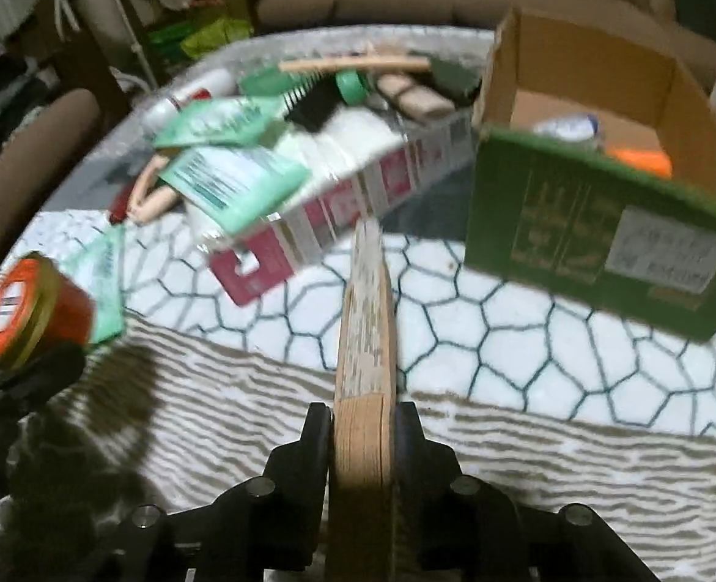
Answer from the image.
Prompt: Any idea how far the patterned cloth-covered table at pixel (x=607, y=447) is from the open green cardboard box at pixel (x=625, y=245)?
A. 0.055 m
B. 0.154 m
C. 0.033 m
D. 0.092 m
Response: D

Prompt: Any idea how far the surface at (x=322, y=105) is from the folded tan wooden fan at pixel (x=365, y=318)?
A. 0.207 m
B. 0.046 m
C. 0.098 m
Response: A

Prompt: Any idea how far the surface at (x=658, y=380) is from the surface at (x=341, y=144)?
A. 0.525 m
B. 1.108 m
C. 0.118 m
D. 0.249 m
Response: D

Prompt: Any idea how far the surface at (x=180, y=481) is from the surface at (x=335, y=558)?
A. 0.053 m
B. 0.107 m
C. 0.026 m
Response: B

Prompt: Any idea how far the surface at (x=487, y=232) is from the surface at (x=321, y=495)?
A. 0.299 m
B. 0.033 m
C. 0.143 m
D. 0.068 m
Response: C

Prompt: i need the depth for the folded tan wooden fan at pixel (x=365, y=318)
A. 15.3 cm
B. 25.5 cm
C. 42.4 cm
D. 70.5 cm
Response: A

